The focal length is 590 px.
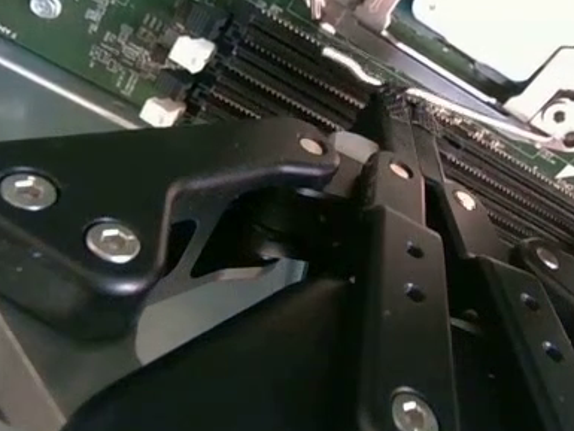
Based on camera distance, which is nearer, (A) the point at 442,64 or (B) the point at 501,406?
(B) the point at 501,406

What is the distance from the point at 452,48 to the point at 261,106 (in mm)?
56

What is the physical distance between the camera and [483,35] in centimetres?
14.2

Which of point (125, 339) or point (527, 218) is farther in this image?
point (527, 218)

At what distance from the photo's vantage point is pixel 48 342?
71mm

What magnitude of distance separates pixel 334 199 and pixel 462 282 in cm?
2.8

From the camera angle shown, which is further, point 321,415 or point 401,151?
point 401,151

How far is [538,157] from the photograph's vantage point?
0.562 feet

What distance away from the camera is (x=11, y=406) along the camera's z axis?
0.07m

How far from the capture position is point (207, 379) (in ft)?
0.22

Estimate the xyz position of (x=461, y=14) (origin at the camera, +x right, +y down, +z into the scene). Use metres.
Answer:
(0.043, -0.050, 0.140)

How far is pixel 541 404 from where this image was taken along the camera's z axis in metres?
0.07

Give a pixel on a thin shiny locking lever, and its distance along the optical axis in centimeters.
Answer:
(476,114), 16.4 centimeters

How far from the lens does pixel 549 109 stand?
0.15 m

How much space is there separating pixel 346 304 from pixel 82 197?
0.04 m

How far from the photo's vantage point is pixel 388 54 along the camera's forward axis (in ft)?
0.51

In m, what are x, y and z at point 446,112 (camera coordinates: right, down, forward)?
(0.046, -0.030, 0.166)
